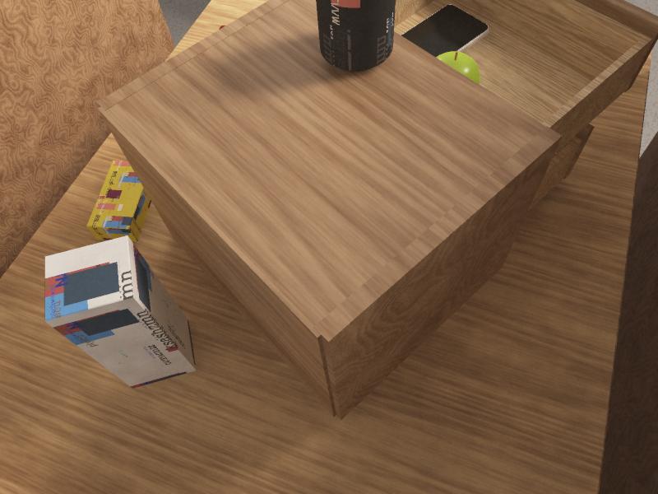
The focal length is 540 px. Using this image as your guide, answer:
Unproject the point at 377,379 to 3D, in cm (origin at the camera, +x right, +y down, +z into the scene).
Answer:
(5.1, 13.8, 56.2)

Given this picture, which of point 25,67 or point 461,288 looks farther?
point 25,67

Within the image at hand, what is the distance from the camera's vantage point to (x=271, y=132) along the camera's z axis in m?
0.471

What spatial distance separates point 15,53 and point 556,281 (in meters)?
0.872

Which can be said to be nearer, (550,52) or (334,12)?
(334,12)

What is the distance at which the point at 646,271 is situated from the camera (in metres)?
0.811

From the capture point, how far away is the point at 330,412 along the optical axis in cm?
56.6

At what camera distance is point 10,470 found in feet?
1.837

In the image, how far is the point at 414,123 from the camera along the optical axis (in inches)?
18.40

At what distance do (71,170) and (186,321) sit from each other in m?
0.589

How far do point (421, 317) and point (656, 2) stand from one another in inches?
77.08

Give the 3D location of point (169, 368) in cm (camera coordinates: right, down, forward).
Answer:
(-17.2, 13.1, 57.8)

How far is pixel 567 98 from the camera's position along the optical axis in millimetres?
612

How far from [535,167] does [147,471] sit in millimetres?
479

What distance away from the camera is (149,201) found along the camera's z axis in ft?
2.369

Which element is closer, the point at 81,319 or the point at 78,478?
the point at 81,319

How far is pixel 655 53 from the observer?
1750mm
